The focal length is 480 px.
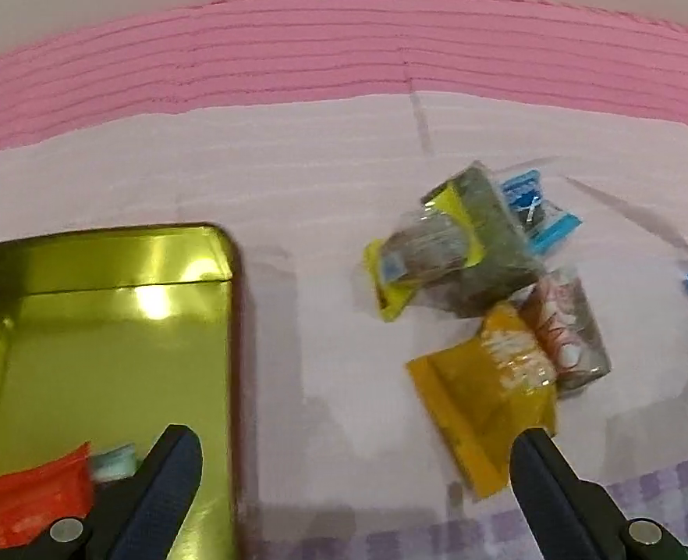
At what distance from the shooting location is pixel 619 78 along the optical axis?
1.065ft

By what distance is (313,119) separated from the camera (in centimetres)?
27.9

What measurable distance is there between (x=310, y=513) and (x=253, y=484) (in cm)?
2.6

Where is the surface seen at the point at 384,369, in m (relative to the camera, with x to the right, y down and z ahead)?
(0.018, 0.038, 0.204)

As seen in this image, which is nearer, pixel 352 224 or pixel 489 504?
pixel 489 504

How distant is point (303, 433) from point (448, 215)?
0.358ft

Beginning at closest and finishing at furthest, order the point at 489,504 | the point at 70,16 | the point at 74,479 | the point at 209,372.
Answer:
the point at 74,479, the point at 489,504, the point at 209,372, the point at 70,16

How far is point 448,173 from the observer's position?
25.9 cm

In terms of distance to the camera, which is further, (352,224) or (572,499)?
(352,224)

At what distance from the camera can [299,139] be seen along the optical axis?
271 mm

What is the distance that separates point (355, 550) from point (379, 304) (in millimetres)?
108

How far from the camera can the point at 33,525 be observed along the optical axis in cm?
13.7

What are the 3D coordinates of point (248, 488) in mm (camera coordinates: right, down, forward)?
(-39, 83, 178)

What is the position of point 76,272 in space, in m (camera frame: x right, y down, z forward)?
(-0.125, -0.005, 0.200)

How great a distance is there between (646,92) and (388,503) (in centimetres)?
36.6

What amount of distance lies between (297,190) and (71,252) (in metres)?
0.120

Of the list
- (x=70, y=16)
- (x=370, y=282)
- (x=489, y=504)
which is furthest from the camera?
(x=70, y=16)

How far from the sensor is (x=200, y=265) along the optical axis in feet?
0.670

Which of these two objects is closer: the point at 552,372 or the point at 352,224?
the point at 552,372

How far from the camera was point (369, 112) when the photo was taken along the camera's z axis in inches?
11.13

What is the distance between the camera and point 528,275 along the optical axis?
195 millimetres

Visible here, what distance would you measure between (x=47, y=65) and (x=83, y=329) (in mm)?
263

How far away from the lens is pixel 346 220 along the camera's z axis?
242 mm
